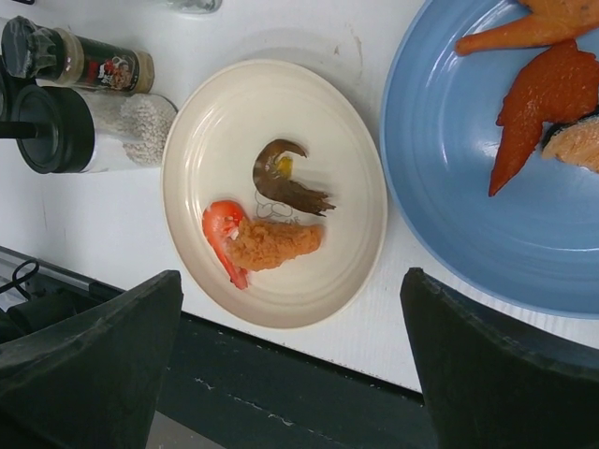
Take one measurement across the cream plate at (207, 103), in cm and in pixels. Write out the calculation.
Real size ≈ 19.5 cm
Edge pixels: (214, 74), (334, 313)
Apparent size = √((334 - 214)² + (313 - 74)²) = 267 px
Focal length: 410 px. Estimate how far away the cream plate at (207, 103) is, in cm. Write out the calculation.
Distance from the camera = focal length · real size / apparent size = 410 · 19.5 / 267 = 29.9 cm
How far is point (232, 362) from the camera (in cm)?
38.3
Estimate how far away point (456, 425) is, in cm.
10.0
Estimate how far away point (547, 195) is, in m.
0.22
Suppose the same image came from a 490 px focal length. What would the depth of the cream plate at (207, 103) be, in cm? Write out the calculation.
Distance from the camera = focal length · real size / apparent size = 490 · 19.5 / 267 = 35.8 cm
